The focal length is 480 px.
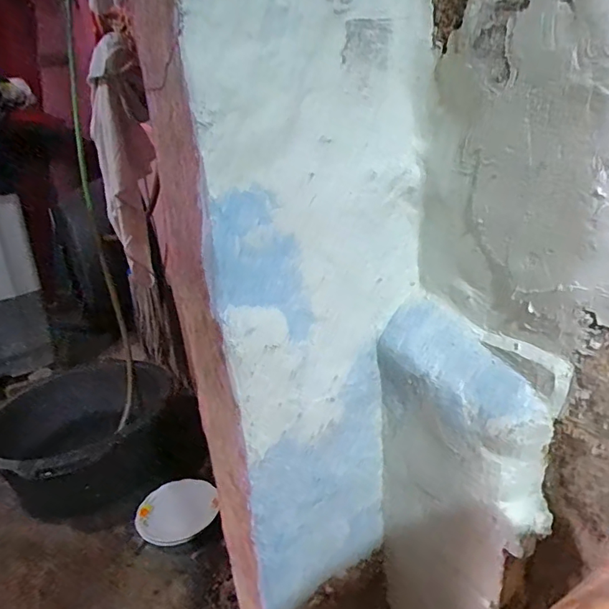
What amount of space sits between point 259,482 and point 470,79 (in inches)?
17.43

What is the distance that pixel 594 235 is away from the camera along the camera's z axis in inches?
14.06

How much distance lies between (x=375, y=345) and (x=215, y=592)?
823mm

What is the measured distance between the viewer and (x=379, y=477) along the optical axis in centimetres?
60.2

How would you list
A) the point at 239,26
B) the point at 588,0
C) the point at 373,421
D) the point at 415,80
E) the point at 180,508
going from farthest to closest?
1. the point at 180,508
2. the point at 373,421
3. the point at 415,80
4. the point at 239,26
5. the point at 588,0

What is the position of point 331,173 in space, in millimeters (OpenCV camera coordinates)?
(25, -122, 445)

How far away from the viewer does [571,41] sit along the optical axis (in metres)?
0.335

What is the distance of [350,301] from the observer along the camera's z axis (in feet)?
1.649

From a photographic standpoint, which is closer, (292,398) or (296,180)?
(296,180)

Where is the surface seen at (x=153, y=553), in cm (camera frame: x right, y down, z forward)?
(-37.8, 62.2, 119.7)

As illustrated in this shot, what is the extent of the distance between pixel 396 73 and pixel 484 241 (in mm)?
179

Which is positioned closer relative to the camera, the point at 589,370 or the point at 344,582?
the point at 589,370

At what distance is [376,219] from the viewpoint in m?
0.486

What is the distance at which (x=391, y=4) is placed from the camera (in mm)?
431

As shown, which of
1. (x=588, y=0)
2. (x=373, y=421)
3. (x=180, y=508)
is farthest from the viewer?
(x=180, y=508)

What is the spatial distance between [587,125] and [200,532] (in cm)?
118.6

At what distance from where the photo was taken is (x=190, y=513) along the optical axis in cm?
119.6

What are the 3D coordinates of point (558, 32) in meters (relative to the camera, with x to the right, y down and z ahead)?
(0.181, -0.193, 0.340)

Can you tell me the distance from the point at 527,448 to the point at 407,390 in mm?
126

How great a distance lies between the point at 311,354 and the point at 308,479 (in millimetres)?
154

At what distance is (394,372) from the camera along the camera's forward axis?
52.0 cm

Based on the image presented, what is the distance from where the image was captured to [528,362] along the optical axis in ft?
1.426
